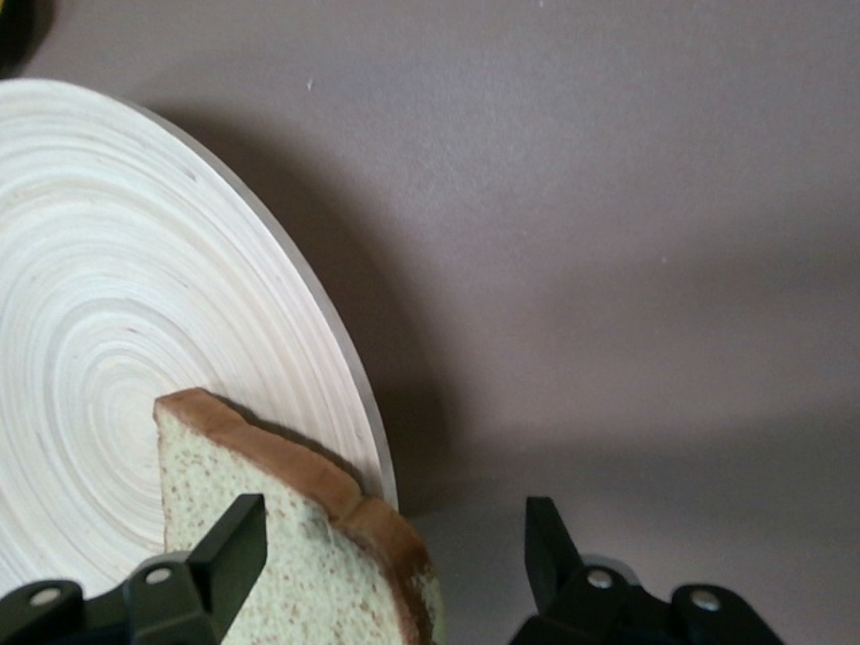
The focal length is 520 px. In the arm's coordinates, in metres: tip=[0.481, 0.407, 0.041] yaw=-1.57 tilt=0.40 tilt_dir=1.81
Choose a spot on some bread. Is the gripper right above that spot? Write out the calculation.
Bread: pixel (347, 578)
Where the gripper would land: (399, 514)
Gap right in the picture ≈ -0.012 m
Gap up in the picture ≈ -0.018 m
Picture right, in the arm's axes = (cos(yaw), sin(yaw)) = (cos(-1.57), sin(-1.57)) = (0.001, -1.000)
Picture up, in the arm's axes = (-sin(yaw), cos(yaw)) = (1.000, 0.001)
Move = gap right × picture right + gap up × picture up = -0.012 × (0.001, -1.000) + (-0.018) × (1.000, 0.001) = (-0.018, 0.012) m
Target = tip + move = (0.481, 0.407) + (-0.018, 0.012) = (0.463, 0.419) m
Length of the move = √((-0.018)² + 0.012²) = 0.022 m
Lined up (within 0.02 m)? 0.022 ≥ 0.02, so no
